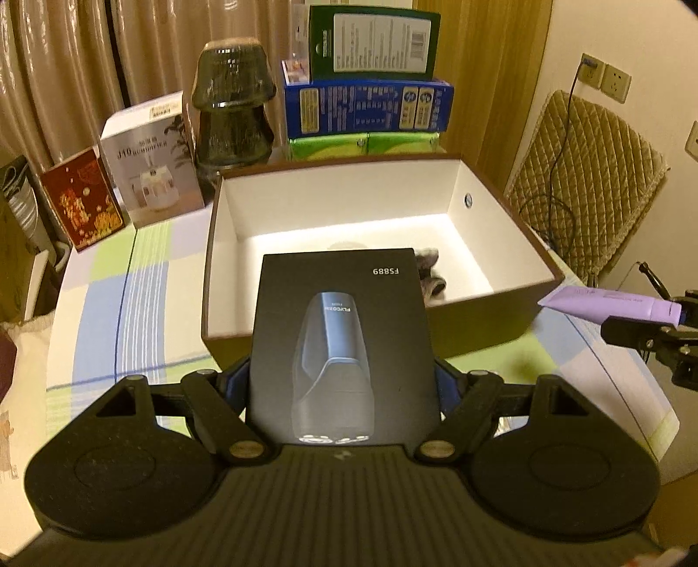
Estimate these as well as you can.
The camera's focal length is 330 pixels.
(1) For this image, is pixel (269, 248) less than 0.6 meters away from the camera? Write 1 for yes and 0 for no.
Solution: 1
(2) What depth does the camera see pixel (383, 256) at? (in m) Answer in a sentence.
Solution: The distance from the camera to pixel (383, 256) comes out to 0.157 meters.
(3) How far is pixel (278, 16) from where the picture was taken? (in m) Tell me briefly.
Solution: Pixel (278, 16) sits 1.024 meters from the camera.
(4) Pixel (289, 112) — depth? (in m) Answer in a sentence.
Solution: From where the picture was taken, pixel (289, 112) is about 0.449 meters away.
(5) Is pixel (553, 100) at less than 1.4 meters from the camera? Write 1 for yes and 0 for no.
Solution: 1
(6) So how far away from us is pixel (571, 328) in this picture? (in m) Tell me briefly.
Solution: Pixel (571, 328) is at a depth of 0.367 meters.
